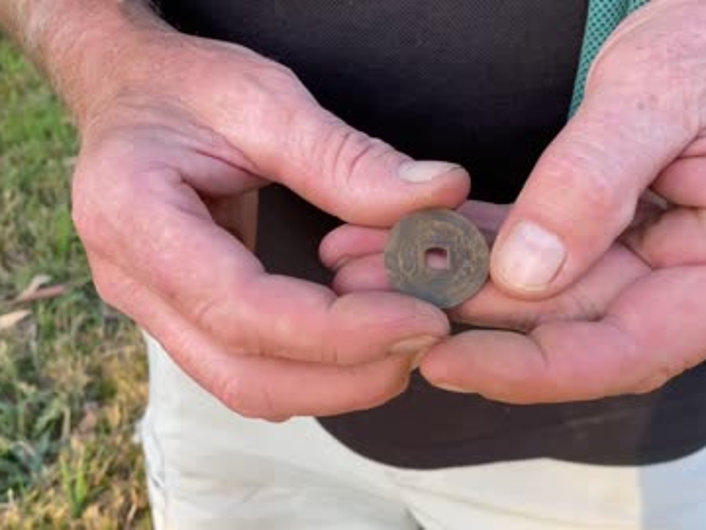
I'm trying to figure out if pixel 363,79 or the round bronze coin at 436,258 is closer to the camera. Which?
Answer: round bronze coin at 436,258
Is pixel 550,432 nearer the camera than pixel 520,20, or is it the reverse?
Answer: pixel 520,20
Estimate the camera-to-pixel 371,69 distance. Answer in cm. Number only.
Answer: 51
